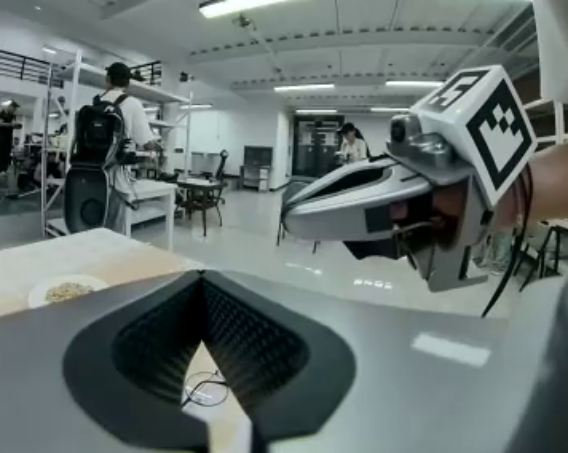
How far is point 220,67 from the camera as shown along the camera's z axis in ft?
12.707

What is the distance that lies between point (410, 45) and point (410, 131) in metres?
4.473

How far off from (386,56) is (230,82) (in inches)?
123.23

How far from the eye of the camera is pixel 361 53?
11.784ft

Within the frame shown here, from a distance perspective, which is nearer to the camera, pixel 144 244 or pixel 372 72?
pixel 144 244

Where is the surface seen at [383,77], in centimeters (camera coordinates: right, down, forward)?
(229.9, -290.0, 452.5)

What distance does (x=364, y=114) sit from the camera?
5205 millimetres

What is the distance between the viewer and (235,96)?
454.1 cm

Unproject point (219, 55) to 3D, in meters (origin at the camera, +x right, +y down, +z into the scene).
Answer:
(-0.957, -2.955, 3.345)

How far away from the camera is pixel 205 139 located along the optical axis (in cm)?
484.2

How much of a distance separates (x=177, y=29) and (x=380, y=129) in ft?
15.385

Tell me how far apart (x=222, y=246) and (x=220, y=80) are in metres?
3.531

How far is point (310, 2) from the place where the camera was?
7.071 feet

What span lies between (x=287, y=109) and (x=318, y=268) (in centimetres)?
374.9

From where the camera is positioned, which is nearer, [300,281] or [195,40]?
[300,281]

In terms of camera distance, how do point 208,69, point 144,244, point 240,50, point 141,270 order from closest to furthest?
point 141,270
point 144,244
point 240,50
point 208,69

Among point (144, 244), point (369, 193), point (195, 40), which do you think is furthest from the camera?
point (195, 40)

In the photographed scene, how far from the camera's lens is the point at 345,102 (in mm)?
5131

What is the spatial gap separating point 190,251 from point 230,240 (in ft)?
1.996

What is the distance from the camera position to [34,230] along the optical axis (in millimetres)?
1712

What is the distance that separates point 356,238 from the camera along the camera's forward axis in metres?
0.159

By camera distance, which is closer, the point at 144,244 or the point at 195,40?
the point at 144,244

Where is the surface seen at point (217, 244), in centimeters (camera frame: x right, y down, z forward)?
(-77.8, 24.3, 289.2)
